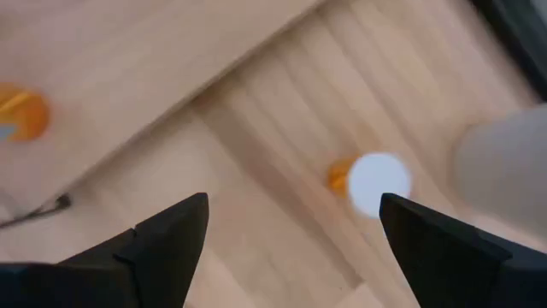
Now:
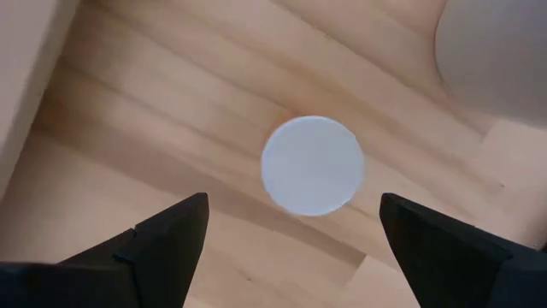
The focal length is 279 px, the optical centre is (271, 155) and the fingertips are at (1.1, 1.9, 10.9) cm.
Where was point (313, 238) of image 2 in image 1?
[330, 249]
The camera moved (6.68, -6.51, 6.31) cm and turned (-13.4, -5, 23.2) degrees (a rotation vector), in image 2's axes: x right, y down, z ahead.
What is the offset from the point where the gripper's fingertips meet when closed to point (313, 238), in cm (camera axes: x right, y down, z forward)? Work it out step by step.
Same point in image 1: (330, 249)
Lens distortion: small
With the camera's turn undone = (330, 249) rotated by (13.4, 5, -23.2) degrees = (372, 149)
Disparity in y = 149 - 238 = -89 px
Pixels from centre = 149 - 155 = -6 px
Depth = (focal length * move down - pixels from centre * move ahead) / disparity = (279 * (-6.51) - (-6) * 6.31) / (-89) = (-1816.29 - (-37.86)) / (-89) = -1778.43 / (-89) = 20.0 cm
Right of the camera = (x - centre x) * depth / focal length = (313 - 271) * 20.0 / 279 = 3.0 cm
Down from the camera = (y - centre y) * depth / focal length = (238 - 155) * 20.0 / 279 = 5.9 cm
From the fingertips = (right, down, depth) - fingertips = (3.0, 5.9, 20.0) - (1.1, 1.9, 10.9) = (1.9, 4.0, 9.1) cm
Would the fingertips close on that exact spot? no
